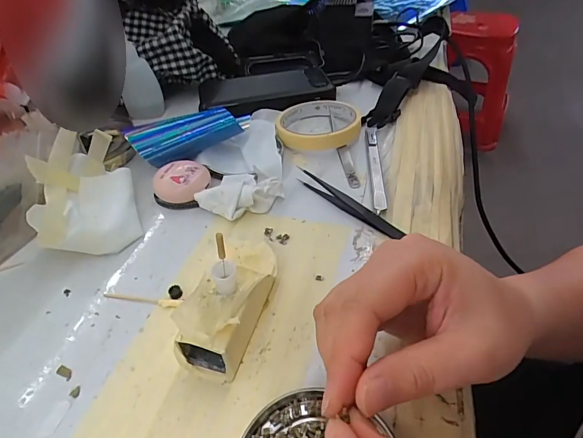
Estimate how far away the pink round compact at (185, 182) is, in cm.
34.4
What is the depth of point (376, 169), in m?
0.358
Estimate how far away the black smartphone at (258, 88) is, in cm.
46.3
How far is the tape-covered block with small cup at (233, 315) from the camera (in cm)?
23.4
